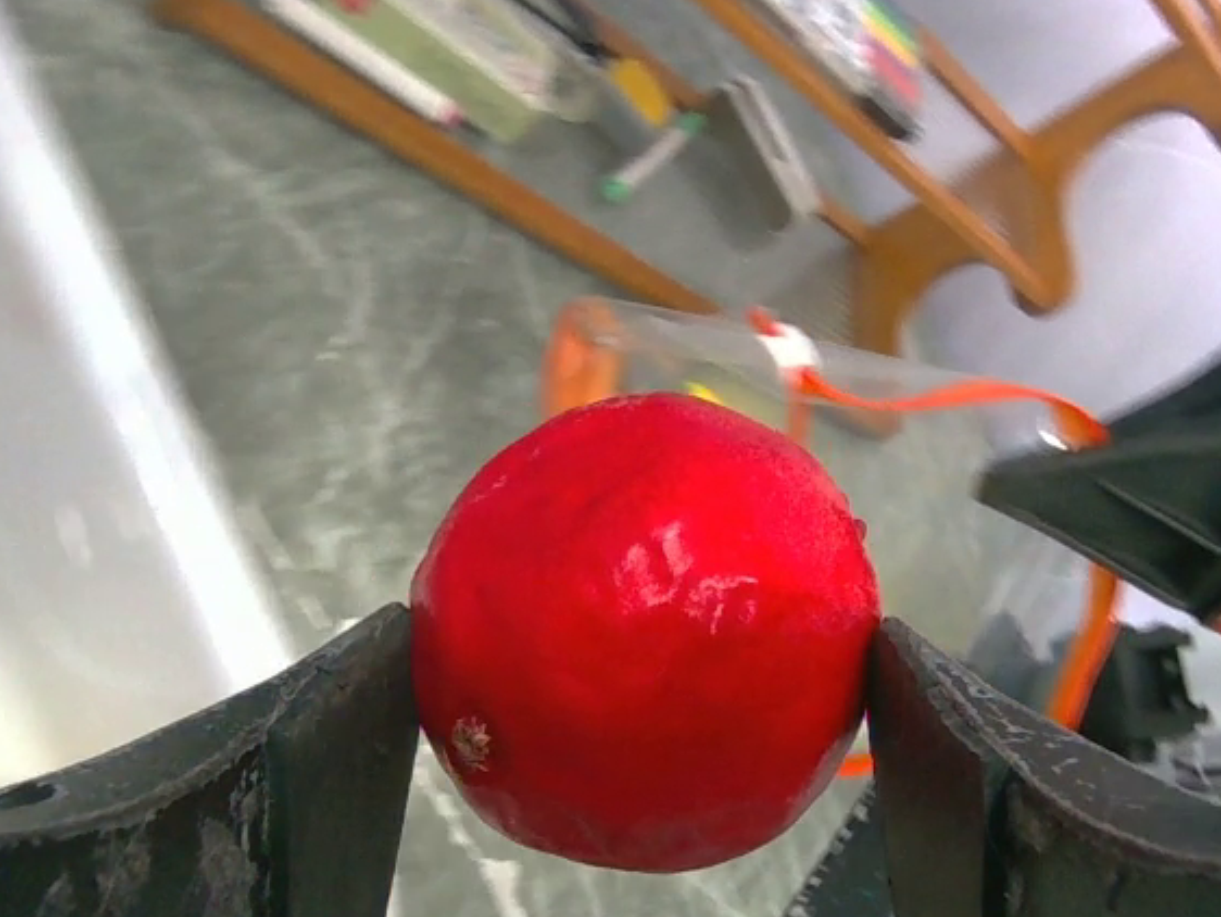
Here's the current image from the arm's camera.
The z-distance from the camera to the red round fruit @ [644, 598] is 118 millimetres.
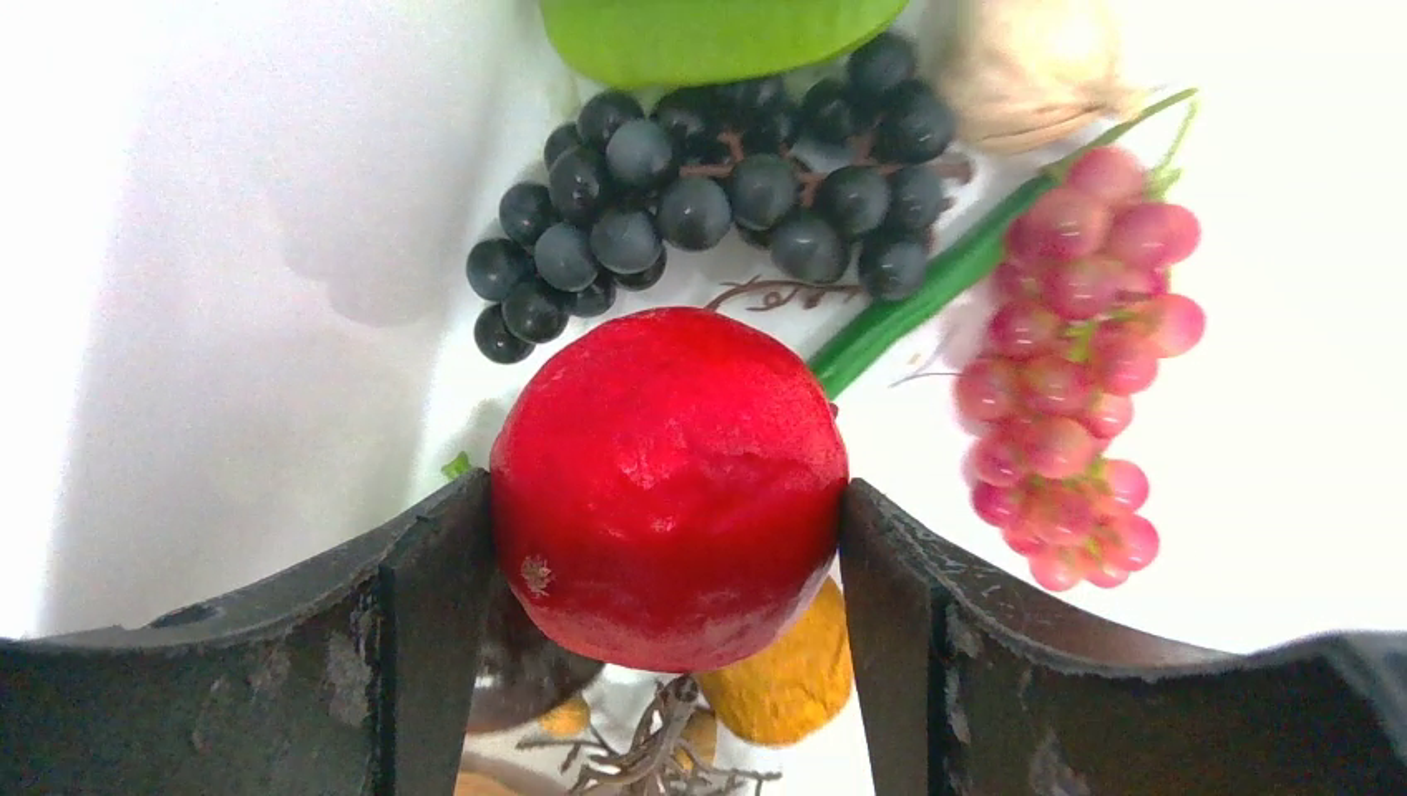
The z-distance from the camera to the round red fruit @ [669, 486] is 118 millimetres.
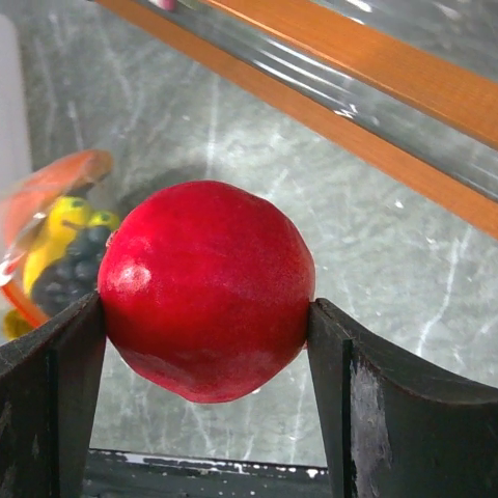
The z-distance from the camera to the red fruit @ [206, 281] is 124 millimetres.
